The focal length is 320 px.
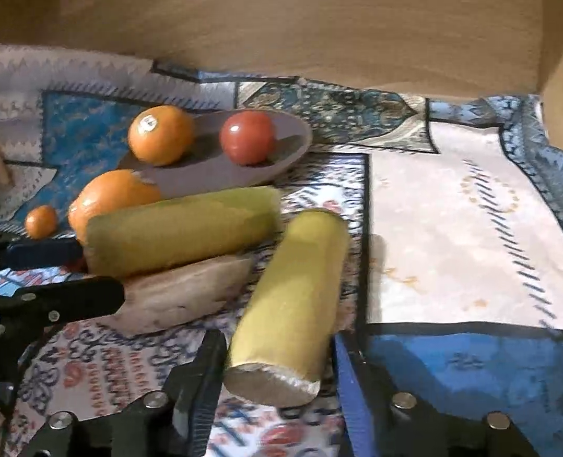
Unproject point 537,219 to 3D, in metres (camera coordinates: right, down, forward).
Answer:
(0.202, -0.013, 0.196)

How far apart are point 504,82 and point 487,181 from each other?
17.5 cm

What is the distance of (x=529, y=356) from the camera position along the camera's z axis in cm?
10.5

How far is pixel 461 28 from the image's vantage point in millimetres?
275

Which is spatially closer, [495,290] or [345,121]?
[495,290]

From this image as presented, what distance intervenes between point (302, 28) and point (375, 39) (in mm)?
88

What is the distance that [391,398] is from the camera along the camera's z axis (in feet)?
0.24

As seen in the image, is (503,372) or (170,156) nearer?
(503,372)

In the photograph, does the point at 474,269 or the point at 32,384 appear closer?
the point at 32,384

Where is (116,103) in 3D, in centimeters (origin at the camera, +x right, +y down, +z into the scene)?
(-20.1, -15.9, 33.9)

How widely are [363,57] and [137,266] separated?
0.34 metres

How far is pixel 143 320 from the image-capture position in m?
0.14

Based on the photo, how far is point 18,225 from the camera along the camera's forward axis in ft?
0.84

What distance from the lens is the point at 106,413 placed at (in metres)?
0.11

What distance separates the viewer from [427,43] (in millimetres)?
303

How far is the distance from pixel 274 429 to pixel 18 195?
0.46m

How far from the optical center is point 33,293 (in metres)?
0.10
